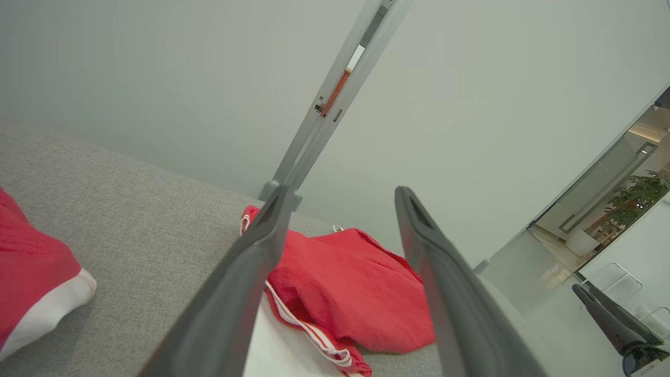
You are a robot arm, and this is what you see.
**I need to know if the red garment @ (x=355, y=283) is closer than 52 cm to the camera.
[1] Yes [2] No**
[1] Yes

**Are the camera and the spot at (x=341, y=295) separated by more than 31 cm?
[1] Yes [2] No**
[2] No

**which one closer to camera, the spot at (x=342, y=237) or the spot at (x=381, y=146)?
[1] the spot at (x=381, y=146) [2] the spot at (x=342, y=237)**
[2] the spot at (x=342, y=237)

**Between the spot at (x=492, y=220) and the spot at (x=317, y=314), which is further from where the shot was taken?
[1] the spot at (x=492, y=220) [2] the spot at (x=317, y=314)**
[1] the spot at (x=492, y=220)

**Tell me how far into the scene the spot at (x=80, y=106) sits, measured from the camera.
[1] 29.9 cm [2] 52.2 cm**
[2] 52.2 cm

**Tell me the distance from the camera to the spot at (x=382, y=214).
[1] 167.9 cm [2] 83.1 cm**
[2] 83.1 cm

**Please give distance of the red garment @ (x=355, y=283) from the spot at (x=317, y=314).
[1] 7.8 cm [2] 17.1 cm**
[1] 7.8 cm

